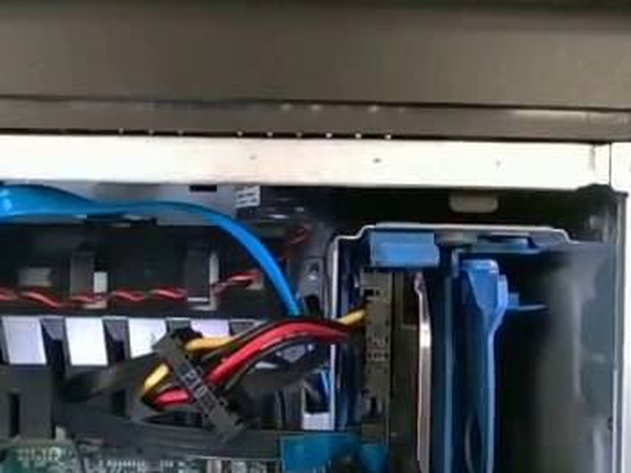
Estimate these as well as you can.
From where the picture was taken, the disk near (395, 381) is about 18.1 centimeters away.
The distance between the lens and point (26, 44) is 16.3 centimeters.
Seen from the camera, the blue bay wall near (483, 381) lies at a depth of 20.2 centimeters.
Taking depth into account, the blue bay wall near (483, 381) and the disk near (395, 381) are 3.5 centimeters apart.
Measured from the camera, point (505, 470) is 21.9 centimeters away.
Of point (490, 457) and point (621, 403), the one in front from the camera's view is point (621, 403).
